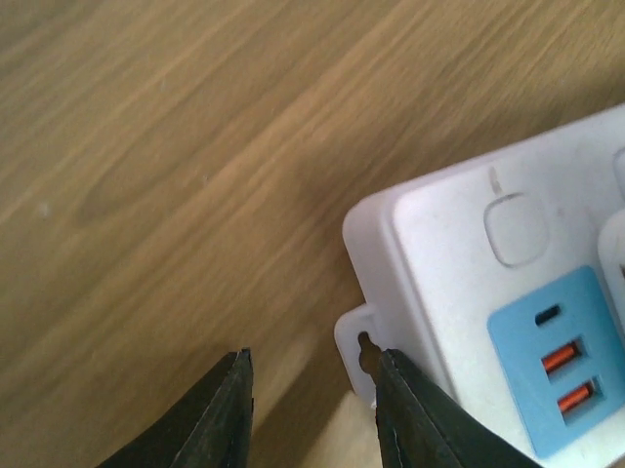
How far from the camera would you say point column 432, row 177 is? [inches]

3.4 inches

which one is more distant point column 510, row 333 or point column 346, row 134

Point column 346, row 134

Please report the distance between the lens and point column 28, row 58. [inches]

3.7 inches

